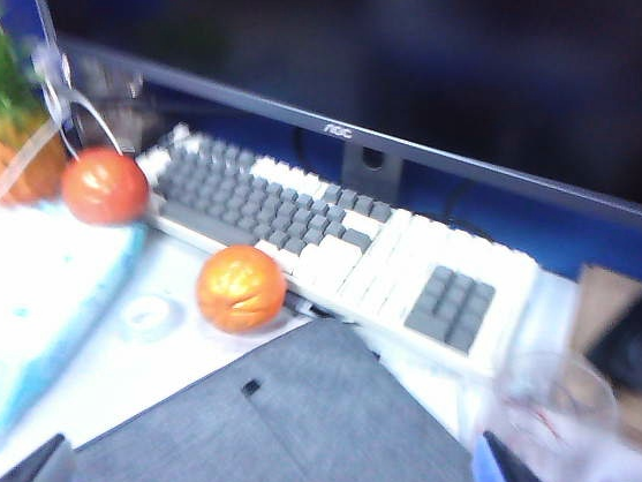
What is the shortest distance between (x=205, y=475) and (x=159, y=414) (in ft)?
0.19

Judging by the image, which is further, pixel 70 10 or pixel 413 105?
pixel 70 10

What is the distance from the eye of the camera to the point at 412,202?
1.891 ft

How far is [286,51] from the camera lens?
0.40m

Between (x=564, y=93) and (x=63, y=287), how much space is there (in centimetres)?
40.9

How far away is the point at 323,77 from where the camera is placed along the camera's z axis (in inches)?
15.75

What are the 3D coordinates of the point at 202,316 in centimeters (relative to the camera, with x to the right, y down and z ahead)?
(-10.9, 6.9, 48.2)

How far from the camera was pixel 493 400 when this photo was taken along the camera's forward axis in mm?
405

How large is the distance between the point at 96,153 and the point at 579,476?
489 millimetres

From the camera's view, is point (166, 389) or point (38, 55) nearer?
point (166, 389)

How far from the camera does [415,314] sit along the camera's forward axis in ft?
1.49

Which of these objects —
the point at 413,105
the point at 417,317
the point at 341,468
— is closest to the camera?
the point at 341,468

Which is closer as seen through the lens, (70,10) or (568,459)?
(568,459)

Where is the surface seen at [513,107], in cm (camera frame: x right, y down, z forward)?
(12.8, -8.8, 34.7)

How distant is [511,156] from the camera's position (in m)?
0.37

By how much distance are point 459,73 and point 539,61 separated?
0.05m

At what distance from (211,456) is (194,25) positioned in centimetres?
32.9

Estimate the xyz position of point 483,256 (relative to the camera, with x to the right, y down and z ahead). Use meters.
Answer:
(0.153, 0.015, 0.493)

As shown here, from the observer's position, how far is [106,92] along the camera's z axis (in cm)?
58.2

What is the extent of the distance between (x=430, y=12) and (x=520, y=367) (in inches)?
11.04

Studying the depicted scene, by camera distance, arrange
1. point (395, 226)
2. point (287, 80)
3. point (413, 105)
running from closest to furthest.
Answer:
point (413, 105), point (287, 80), point (395, 226)

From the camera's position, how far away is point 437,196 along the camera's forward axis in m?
0.56

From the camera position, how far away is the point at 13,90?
520mm
